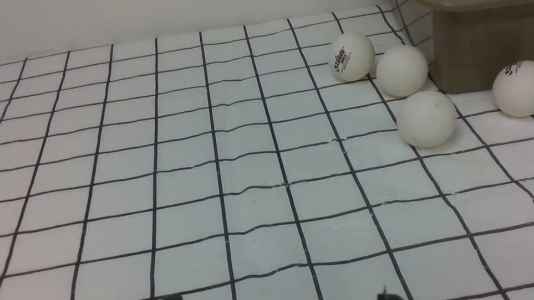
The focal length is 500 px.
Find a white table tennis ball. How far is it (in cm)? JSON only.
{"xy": [524, 79], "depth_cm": 35.5}
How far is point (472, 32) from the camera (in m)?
0.356
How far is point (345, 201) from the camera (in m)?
0.334
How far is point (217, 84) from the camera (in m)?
0.466
